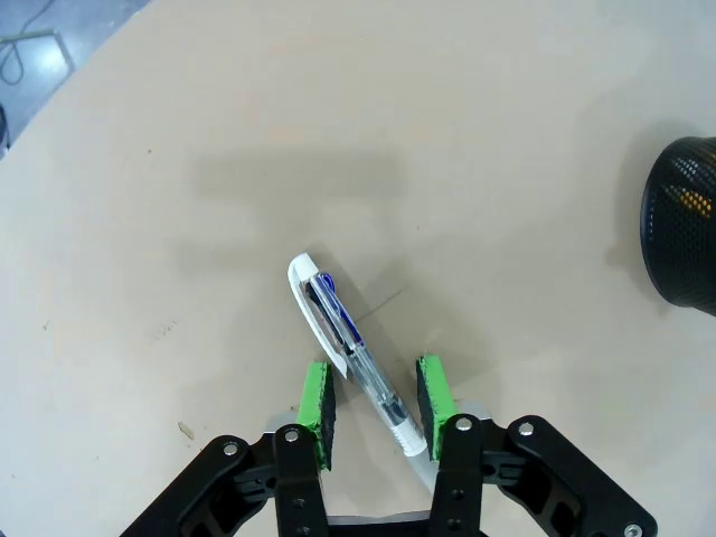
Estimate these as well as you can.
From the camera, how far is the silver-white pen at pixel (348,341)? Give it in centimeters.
approximately 14.8cm
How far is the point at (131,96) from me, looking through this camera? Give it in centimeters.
approximately 14.1cm
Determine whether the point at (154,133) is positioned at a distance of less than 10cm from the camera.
nope
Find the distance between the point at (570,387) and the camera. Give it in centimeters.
approximately 16.0cm
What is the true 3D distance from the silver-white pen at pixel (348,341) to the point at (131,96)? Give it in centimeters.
approximately 13.6cm
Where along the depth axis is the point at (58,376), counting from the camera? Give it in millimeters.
approximately 167mm
